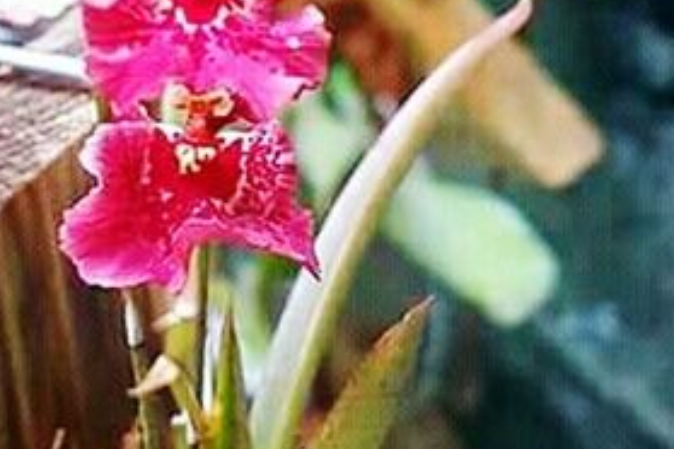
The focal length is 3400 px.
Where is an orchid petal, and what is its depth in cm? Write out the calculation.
Position in the image: (182, 201)
Endpoints: (64, 220), (295, 184)
Apparent size = √((295 - 64)² + (220 - 184)²) = 234 px
True size ≈ 2.1 cm
Depth = focal length × true size / apparent size = 3400 × 2.1 / 234 = 30.5 cm
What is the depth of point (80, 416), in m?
0.384
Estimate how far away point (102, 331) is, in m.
0.383
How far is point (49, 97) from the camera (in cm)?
38.4
